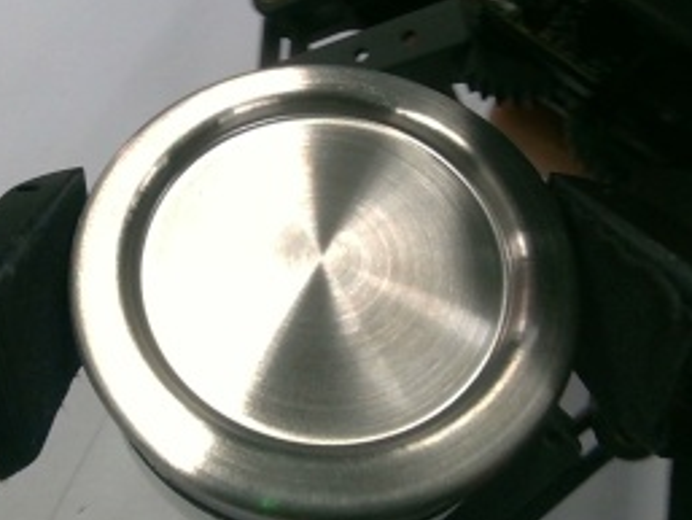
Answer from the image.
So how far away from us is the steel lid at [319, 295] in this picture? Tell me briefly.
The depth of the steel lid at [319, 295] is 8.3 cm.

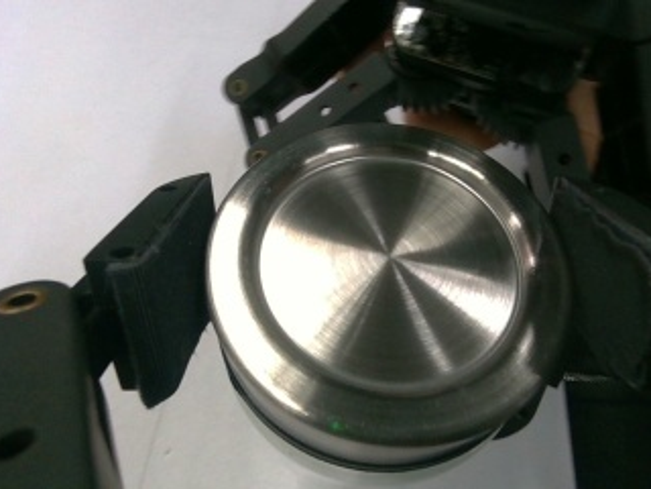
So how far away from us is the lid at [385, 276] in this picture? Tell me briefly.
The depth of the lid at [385, 276] is 8.3 cm.

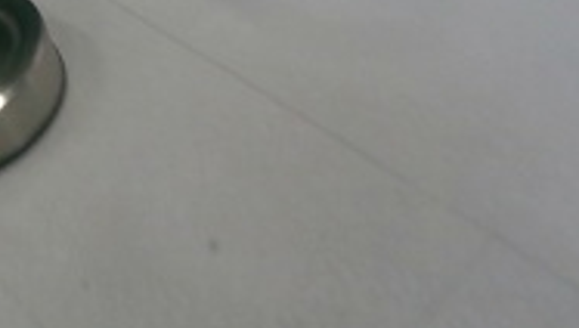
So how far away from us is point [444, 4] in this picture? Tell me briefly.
The depth of point [444, 4] is 22.3 cm.

